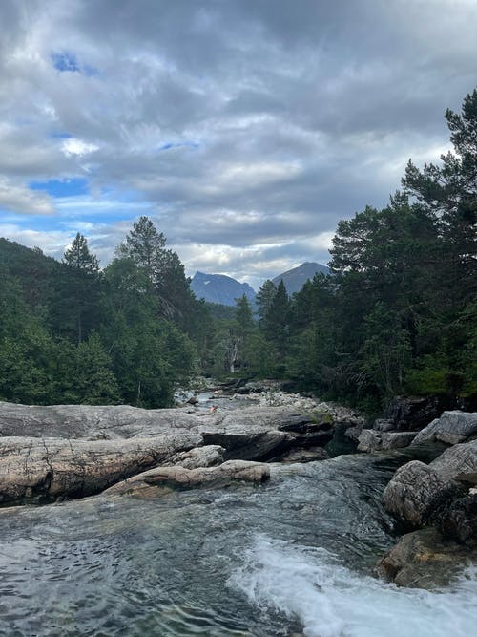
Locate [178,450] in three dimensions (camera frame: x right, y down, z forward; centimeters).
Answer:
(-278, 614, 1983)

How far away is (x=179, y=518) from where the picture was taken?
13648 millimetres

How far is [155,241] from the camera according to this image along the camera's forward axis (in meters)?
76.0

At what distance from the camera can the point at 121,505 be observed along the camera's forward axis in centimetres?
1480

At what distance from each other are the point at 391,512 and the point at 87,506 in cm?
1021

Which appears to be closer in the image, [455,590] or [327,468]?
[455,590]

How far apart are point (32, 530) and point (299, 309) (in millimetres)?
63553

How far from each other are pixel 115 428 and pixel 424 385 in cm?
2088

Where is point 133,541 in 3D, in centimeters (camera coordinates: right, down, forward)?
(-297, 625, 1195)

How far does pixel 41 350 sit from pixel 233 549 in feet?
94.9

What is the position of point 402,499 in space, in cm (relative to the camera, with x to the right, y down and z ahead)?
(509, 564, 1321)

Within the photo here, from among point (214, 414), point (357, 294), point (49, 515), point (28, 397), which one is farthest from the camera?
point (357, 294)

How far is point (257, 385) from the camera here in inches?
2596

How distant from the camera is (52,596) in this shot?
357 inches

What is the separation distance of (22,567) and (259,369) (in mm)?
61779

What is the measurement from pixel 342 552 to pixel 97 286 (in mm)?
42904

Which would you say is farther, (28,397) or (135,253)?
(135,253)

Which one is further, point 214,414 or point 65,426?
point 214,414

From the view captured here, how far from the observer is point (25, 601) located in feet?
29.0

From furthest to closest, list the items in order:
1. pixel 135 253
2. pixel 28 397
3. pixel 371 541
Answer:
pixel 135 253
pixel 28 397
pixel 371 541

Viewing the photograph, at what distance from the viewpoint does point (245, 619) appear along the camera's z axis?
820 cm

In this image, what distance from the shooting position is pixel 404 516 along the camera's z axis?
12.9 metres

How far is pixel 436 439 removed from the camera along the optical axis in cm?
2320
